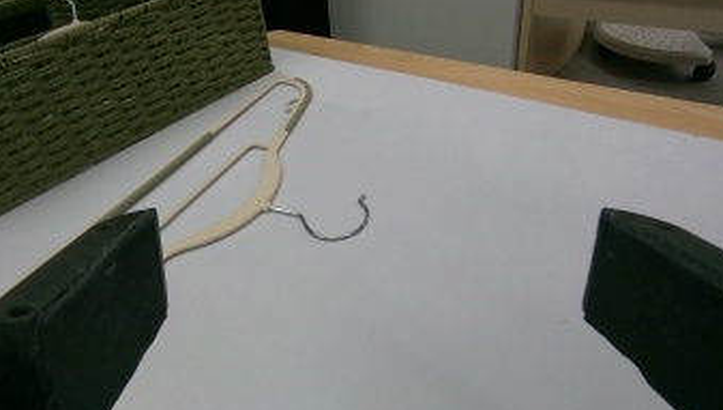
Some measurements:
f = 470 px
What's the length of the vector from the surface at 644,46 to the surface at 681,41 (feet)? Return JSON.
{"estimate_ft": 0.4}
How far away from the viewer does the surface at 606,28 sit (feet)? Return JSON.
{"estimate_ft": 5.6}
Estimate, in the real 3D scene, the distance from the surface at 606,28 to the surface at 477,331. (Unit: feet) Return JSON.
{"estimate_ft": 6.0}
depth from camera for the surface at 644,46
(Unit: feet) Return JSON.
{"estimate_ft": 5.3}
